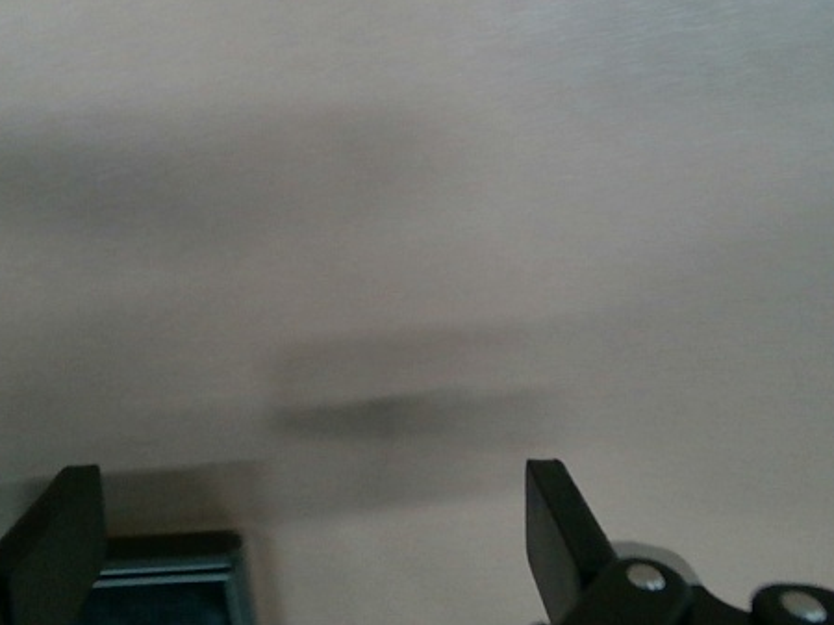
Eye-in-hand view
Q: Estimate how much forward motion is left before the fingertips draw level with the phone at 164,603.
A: 27 mm
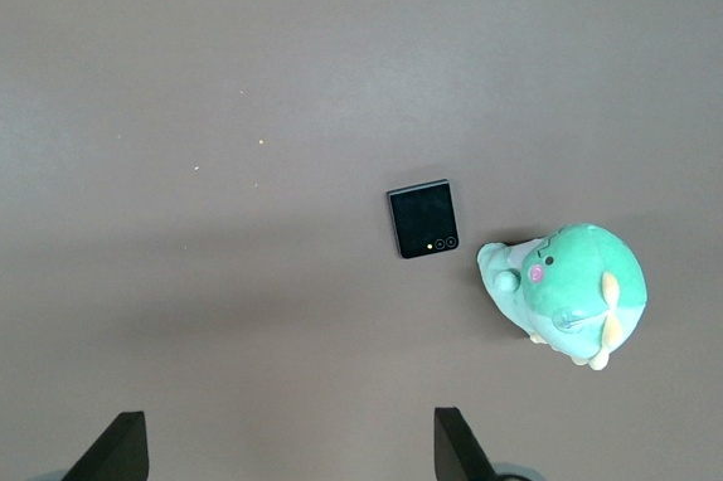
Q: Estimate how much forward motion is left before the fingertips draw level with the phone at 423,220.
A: 415 mm
